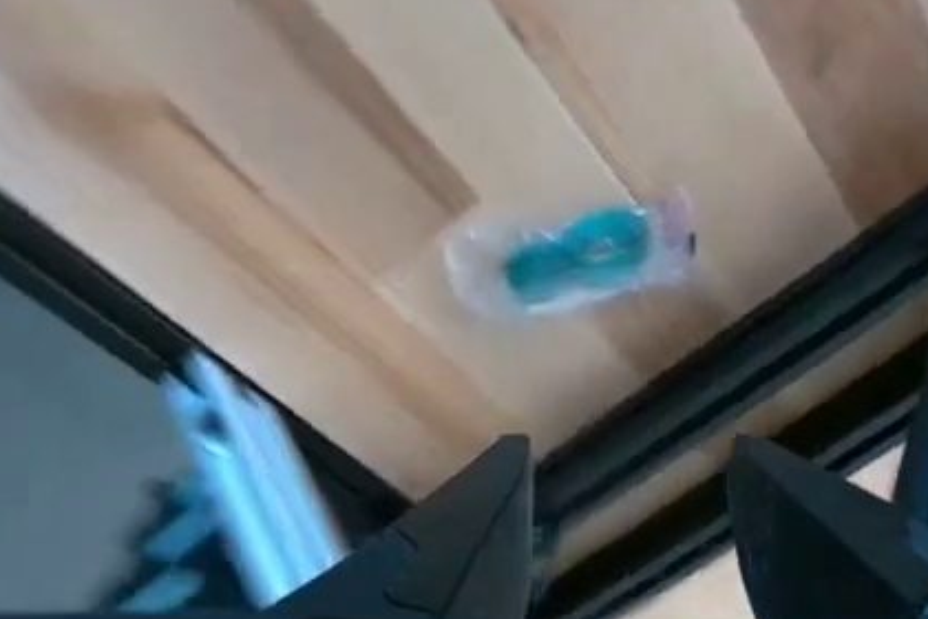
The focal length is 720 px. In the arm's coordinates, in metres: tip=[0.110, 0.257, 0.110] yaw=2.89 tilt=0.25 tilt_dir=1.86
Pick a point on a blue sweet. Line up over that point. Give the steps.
Blue sweet: pixel (571, 257)
Where the gripper would land: (558, 182)
Offset right in the image ≈ 0.003 m
Offset up in the image ≈ -0.023 m
Image right, in the arm's axes = (cos(yaw), sin(yaw)) = (cos(2.89), sin(2.89)) = (-0.969, 0.249)
Image up, in the arm's axes = (-sin(yaw), cos(yaw)) = (-0.249, -0.969)
Move = offset right × image right + offset up × image up = 0.003 × (-0.969, 0.249) + (-0.023) × (-0.249, -0.969) = (0.003, 0.023) m
Goal = tip + move = (0.110, 0.257) + (0.003, 0.023) = (0.113, 0.280) m
Length of the move = √(0.003² + 0.023²) = 0.023 m
Lined up before the move (within 0.02 m)? 0.023 ≥ 0.02, so no
